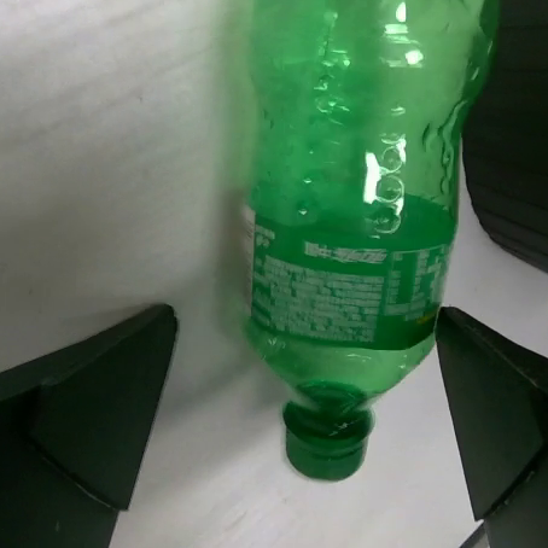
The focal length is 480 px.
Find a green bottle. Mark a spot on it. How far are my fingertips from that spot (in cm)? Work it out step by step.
Where the fingertips would meet: at (302, 316), depth ≈ 14.9 cm
Green bottle: at (369, 58), depth ≈ 10.2 cm
Forward = object depth - fingertip depth = 10.2 - 14.9 = -4.7 cm
Right of the fingertips ≈ 1.6 cm
Down from the fingertips ≈ -6.1 cm
Total distance = √(forward² + right² + down²) = √((-4.7)² + 1.6² + (-6.1)²) = 7.9 cm
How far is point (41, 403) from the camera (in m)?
0.082
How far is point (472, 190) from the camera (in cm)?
21.3
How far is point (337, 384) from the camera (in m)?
0.132
